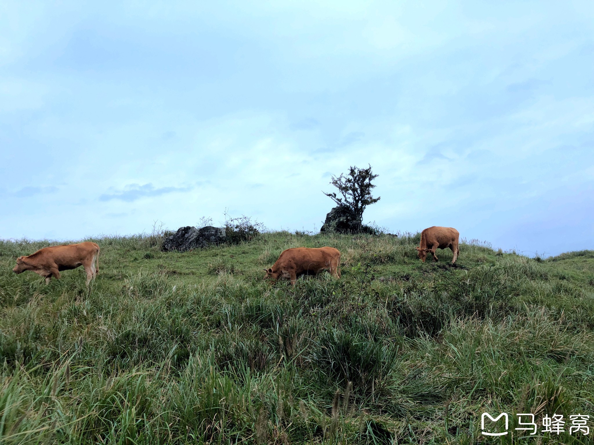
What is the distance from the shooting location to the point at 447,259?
1473 centimetres

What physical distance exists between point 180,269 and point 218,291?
5.26 meters

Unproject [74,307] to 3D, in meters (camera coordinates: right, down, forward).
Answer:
(-4.01, 1.53, 6.64)

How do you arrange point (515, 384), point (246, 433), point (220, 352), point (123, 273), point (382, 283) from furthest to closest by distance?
point (123, 273) > point (382, 283) > point (220, 352) > point (515, 384) > point (246, 433)

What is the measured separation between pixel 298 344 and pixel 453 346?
2.10 metres

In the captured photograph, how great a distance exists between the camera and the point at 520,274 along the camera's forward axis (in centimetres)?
1164

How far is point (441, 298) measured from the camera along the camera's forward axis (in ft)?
24.9

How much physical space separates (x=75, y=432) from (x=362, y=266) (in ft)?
34.8

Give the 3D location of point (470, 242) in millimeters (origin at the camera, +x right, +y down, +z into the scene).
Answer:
(9331, 1052, 19844)

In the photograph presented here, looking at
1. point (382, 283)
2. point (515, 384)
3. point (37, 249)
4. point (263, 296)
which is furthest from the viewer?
point (37, 249)

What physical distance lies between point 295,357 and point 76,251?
890 cm

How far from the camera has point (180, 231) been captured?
18.0 meters

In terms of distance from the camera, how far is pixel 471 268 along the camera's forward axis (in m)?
12.7

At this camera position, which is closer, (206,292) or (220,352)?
(220,352)

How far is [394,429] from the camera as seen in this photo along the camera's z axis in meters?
3.35

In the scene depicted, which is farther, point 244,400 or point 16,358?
point 16,358

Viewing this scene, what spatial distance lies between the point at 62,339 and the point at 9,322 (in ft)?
3.15

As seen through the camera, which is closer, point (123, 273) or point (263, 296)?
point (263, 296)

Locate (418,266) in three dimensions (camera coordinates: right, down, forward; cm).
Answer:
(425, 154, 1292)

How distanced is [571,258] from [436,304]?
18.4 meters

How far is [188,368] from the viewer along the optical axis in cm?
401

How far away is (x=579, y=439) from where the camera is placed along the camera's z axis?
3088 millimetres

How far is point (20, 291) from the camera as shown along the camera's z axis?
8516mm
